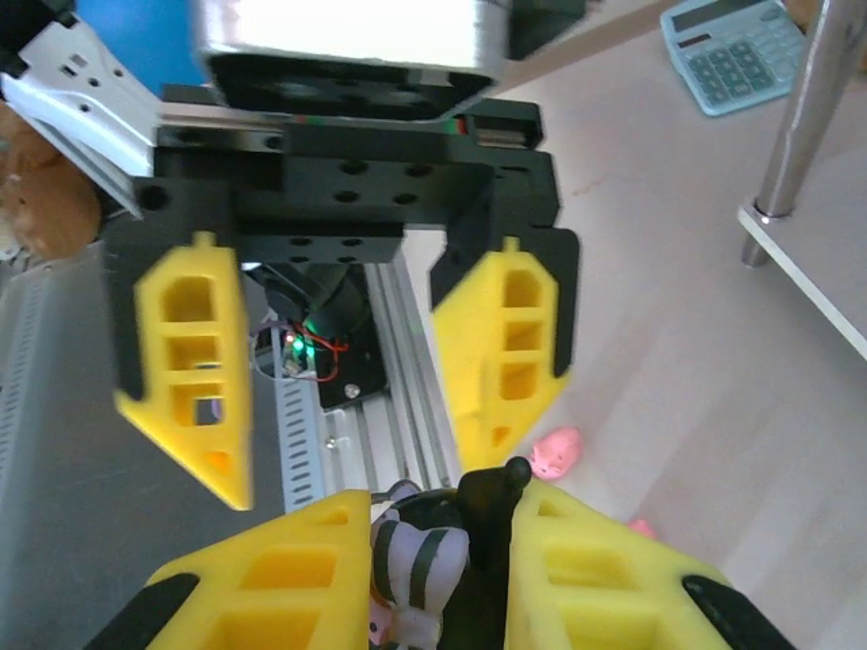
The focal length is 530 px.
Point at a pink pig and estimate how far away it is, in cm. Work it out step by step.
Position in the image: (558, 450)
Edge pixels: (543, 438), (569, 467)
Apparent size = sqrt((569 - 543)**2 + (467 - 438)**2) = 39 px
True size ~ 2.9 cm
Distance = focal length * true size / apparent size = 530 * 2.9 / 39 = 39.4 cm
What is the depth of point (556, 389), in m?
0.145
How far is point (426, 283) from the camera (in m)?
0.557
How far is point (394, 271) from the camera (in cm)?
57.6
